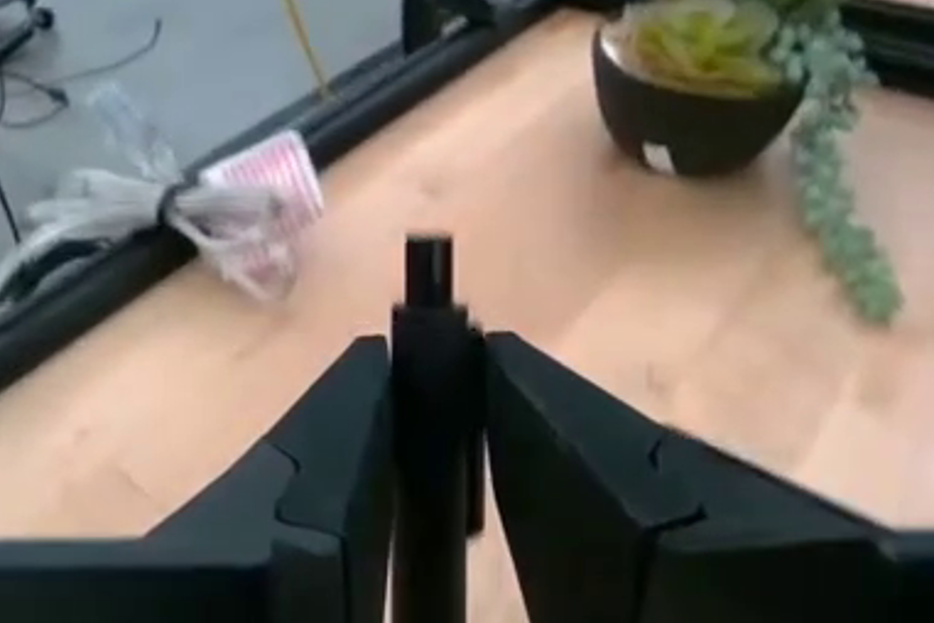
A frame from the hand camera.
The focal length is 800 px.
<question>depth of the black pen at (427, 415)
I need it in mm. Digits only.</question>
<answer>103</answer>
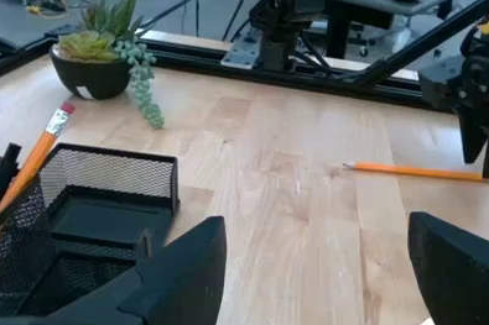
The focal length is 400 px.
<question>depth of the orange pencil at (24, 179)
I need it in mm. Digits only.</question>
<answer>217</answer>
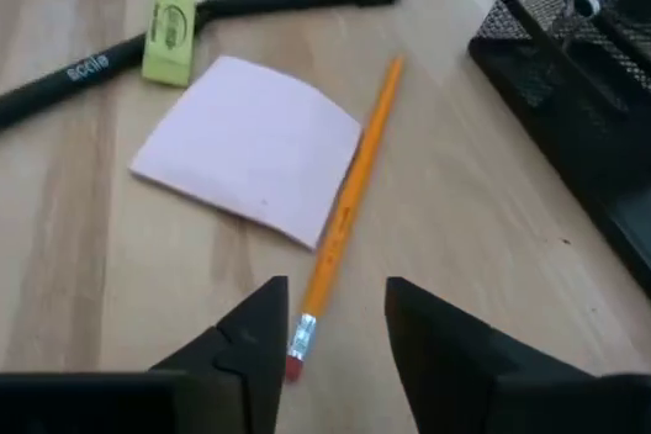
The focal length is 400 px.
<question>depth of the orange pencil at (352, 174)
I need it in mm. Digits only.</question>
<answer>164</answer>
